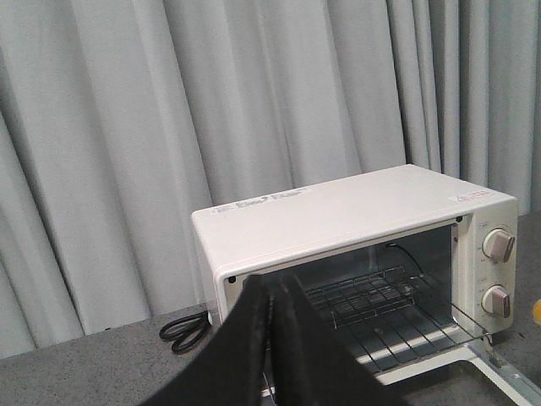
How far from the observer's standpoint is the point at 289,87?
0.703 meters

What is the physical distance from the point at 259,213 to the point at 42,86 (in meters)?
0.353

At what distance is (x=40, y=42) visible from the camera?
57.6 cm

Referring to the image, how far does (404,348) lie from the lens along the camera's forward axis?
49.1cm

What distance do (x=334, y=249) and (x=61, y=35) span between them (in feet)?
1.583

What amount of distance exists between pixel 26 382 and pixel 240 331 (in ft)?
2.159

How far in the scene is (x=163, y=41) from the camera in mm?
613

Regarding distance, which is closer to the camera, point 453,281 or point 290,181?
point 453,281

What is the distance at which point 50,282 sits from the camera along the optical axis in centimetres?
64.0

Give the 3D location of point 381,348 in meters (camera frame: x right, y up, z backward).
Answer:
(0.131, -0.192, -0.498)

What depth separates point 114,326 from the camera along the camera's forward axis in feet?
2.266

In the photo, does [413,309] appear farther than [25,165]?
No

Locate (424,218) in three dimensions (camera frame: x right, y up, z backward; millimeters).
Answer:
(165, -35, -450)

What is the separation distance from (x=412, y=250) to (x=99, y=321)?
0.503m

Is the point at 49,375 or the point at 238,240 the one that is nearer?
the point at 238,240

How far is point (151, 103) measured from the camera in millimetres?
643

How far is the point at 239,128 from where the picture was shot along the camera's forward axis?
68.7 cm
